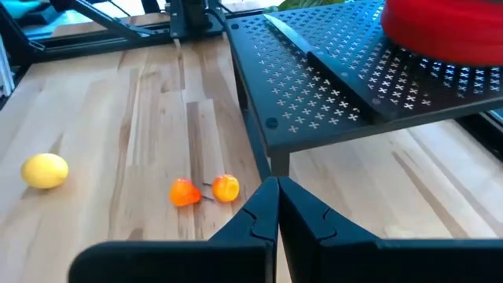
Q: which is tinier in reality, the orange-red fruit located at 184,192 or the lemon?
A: the orange-red fruit
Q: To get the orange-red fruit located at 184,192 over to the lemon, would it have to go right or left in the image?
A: left
